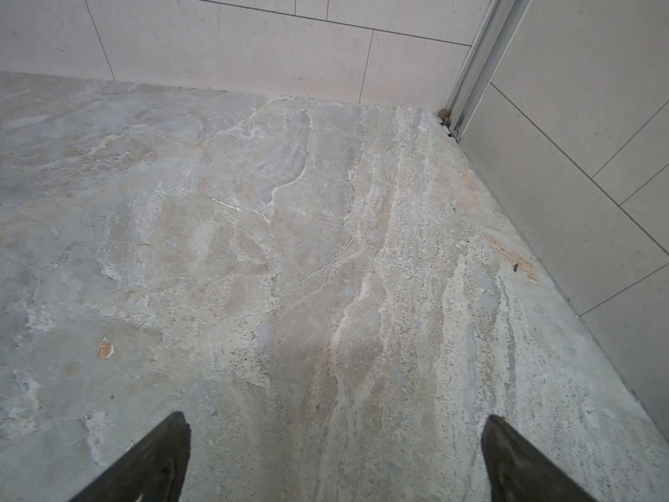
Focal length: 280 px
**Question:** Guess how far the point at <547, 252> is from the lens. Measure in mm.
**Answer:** 301 mm.

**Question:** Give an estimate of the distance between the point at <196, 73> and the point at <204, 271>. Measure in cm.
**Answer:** 27.4 cm.

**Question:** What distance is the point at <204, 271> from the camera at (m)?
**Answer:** 0.203 m.

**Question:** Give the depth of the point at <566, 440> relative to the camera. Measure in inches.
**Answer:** 6.7 in.

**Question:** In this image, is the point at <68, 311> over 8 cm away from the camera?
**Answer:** Yes.

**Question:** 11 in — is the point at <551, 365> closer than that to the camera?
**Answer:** Yes.

